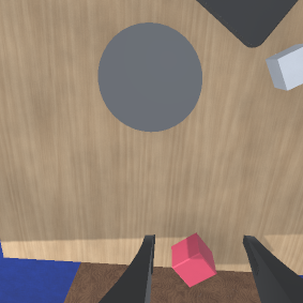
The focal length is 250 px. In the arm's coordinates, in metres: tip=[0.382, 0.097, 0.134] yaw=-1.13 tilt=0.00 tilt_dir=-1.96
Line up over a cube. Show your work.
Cube: at (193, 260)
Where the gripper would land: (184, 152)
Offset right in the image ≈ 0.011 m
Offset up in the image ≈ -0.109 m
Image right, in the arm's axes = (cos(yaw), sin(yaw)) = (cos(-1.13), sin(-1.13)) = (0.427, -0.904)
Image up, in the arm's axes = (-sin(yaw), cos(yaw)) = (0.904, 0.427)
Move = offset right × image right + offset up × image up = 0.011 × (0.427, -0.904) + (-0.109) × (0.904, 0.427) = (-0.094, -0.056) m
Target = tip + move = (0.382, 0.097) + (-0.094, -0.056) = (0.288, 0.041) m
Distance to move = √((-0.094)² + (-0.056)²) = 0.109 m
Lined up already (within 0.02 m)? 0.109 ≥ 0.02, so no
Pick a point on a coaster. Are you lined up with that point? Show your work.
Coaster: at (150, 77)
Where the gripper would land: (184, 152)
Offset right in the image ≈ -0.033 m
Offset up in the image ≈ 0.075 m
Image right, in the arm's axes = (cos(yaw), sin(yaw)) = (cos(-1.13), sin(-1.13)) = (0.427, -0.904)
Image up, in the arm's axes = (-sin(yaw), cos(yaw)) = (0.904, 0.427)
Move = offset right × image right + offset up × image up = -0.033 × (0.427, -0.904) + 0.075 × (0.904, 0.427) = (0.054, 0.062) m
Target = tip + move = (0.382, 0.097) + (0.054, 0.062) = (0.436, 0.159) m
Distance to move = √(0.054² + 0.062²) = 0.082 m
Lined up (within 0.02 m)? 0.082 ≥ 0.02, so no
